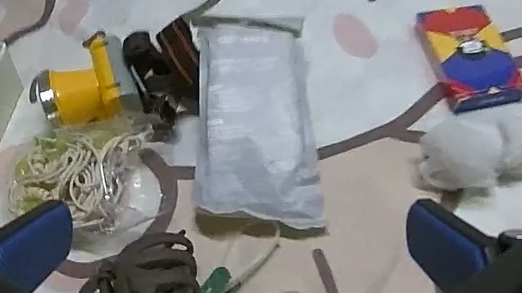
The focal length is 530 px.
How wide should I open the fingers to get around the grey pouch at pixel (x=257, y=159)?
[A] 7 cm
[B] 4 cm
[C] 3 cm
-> A
